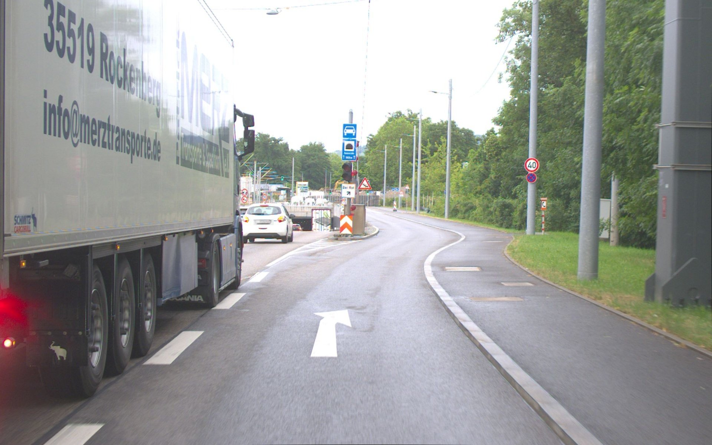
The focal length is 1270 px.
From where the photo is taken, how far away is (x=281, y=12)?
52.0 metres

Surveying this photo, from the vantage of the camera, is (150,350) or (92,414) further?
(150,350)

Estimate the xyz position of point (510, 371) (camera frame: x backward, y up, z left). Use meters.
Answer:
(-11.09, -1.33, -1.37)

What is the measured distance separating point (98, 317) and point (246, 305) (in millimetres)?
8480

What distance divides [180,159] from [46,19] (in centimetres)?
562

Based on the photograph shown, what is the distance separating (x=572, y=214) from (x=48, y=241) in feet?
169

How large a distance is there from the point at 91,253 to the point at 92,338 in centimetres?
68

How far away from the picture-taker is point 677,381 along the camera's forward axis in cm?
1029

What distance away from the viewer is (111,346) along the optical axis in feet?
32.5

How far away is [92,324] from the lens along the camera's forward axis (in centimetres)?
929

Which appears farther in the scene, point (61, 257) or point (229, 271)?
point (229, 271)

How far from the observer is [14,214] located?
671 cm

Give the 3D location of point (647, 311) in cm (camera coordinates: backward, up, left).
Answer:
(-1553, -113, -359)

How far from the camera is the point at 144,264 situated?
1146 cm

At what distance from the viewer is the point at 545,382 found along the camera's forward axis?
33.0 ft

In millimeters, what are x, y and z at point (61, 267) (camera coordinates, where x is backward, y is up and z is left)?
(-8321, -320, 1912)

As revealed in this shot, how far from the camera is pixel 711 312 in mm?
15387

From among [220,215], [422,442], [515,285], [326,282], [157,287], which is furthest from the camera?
[326,282]

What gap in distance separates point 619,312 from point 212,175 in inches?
216

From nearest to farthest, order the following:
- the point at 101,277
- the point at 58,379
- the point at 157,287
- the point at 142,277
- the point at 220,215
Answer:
1. the point at 58,379
2. the point at 101,277
3. the point at 142,277
4. the point at 157,287
5. the point at 220,215

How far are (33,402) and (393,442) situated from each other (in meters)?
2.51

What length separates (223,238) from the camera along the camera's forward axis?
17.6 m

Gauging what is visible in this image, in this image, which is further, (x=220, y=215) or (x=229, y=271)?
(x=229, y=271)
